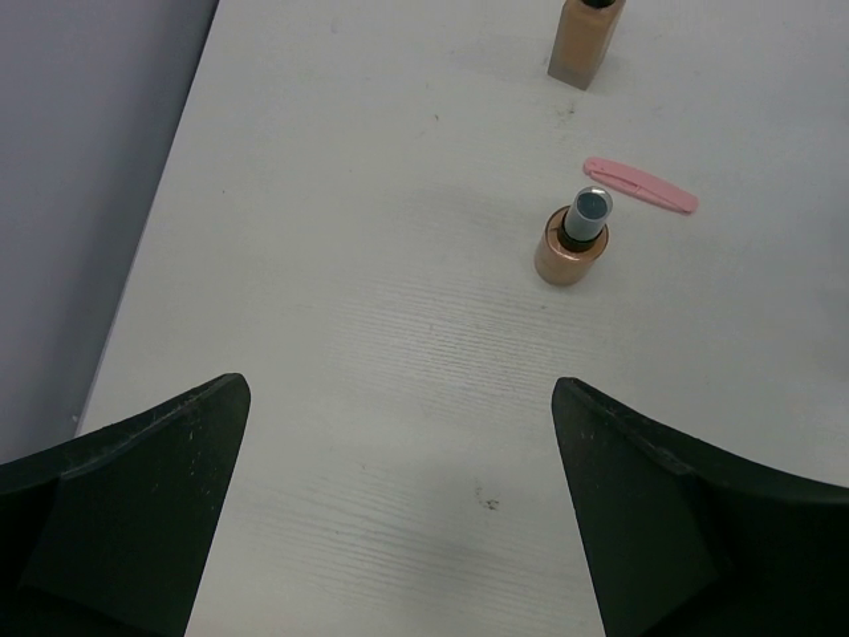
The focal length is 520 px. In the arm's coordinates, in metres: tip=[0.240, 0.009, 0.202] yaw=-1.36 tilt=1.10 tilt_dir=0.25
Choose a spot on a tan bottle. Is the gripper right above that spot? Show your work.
Tan bottle: pixel (588, 20)
Going straight down, the gripper lands at: (430, 416)
Error right in the picture: about 0.097 m
Error up in the picture: about 0.231 m
Picture right, in the arm's axes = (cos(yaw), sin(yaw)) = (cos(-1.36), sin(-1.36)) = (0.209, -0.978)
Picture up, in the arm's axes = (-sin(yaw), cos(yaw)) = (0.978, 0.209)
Move = error right * picture right + error up * picture up = 0.097 * (0.209, -0.978) + 0.231 * (0.978, 0.209) = (0.246, -0.047) m
New position = tip + move = (0.240, 0.009) + (0.246, -0.047) = (0.486, -0.038) m
Length of the move = sqrt(0.246^2 + (-0.047)^2) = 0.250 m
Lined up (within 0.02 m)? 0.250 >= 0.02, so no
